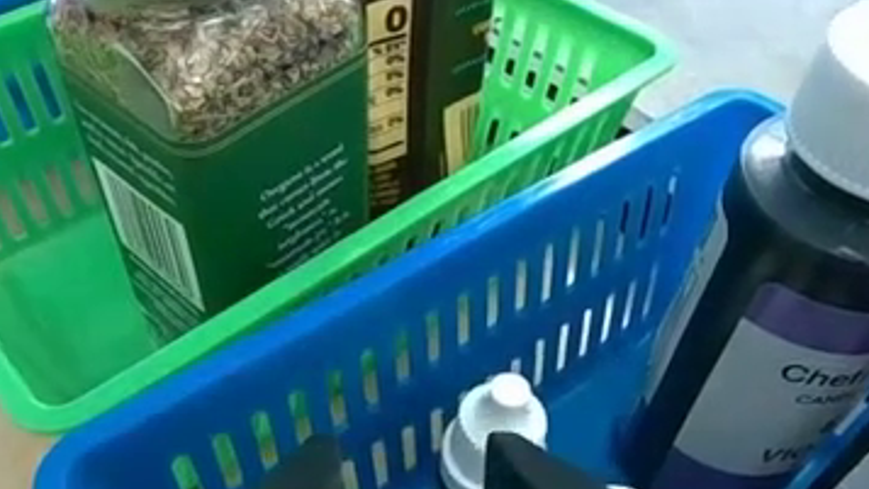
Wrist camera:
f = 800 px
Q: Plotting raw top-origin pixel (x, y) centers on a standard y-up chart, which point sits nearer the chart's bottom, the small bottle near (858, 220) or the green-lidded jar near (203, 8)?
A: the green-lidded jar
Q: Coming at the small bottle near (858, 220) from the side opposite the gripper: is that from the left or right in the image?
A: right
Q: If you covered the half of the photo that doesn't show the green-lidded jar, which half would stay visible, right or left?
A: left
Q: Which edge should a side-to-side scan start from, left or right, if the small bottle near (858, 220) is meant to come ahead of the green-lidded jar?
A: right
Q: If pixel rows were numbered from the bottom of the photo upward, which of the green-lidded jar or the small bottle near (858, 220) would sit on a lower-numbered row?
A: the small bottle
